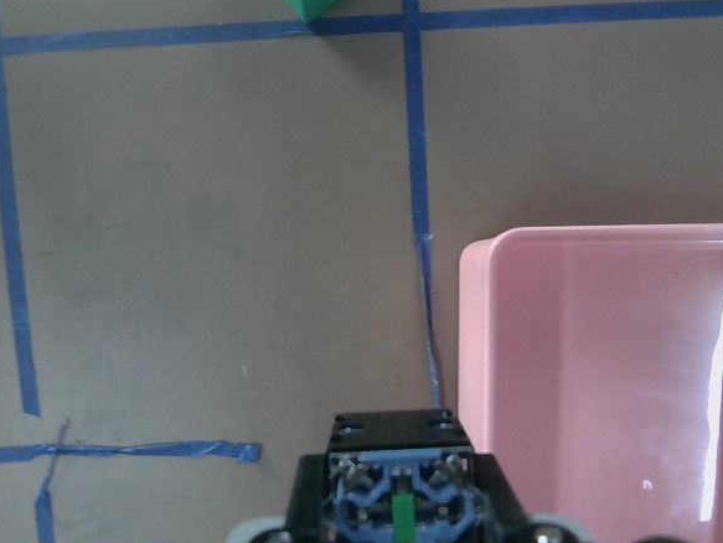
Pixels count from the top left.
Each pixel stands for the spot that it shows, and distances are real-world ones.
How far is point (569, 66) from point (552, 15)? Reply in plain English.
Point (552, 15) lies at a distance from point (569, 66) of about 3.0 cm.
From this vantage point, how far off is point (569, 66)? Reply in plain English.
Along the camera's viewing axis, point (569, 66) is 32.9 cm out.
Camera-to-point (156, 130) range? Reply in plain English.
The camera sees point (156, 130) at a depth of 32.6 cm.
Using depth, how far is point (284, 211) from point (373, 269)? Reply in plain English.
The direct distance between point (284, 211) and point (373, 269) works out to 6.2 cm.
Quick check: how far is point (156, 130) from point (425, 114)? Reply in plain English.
Straight-line distance, point (156, 130) to point (425, 114): 15.3 cm.
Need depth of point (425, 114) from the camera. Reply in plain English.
The range from the camera to point (425, 114) is 32.9 cm.
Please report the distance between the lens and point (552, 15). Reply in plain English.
The z-distance from the camera to point (552, 15) is 32.7 cm.
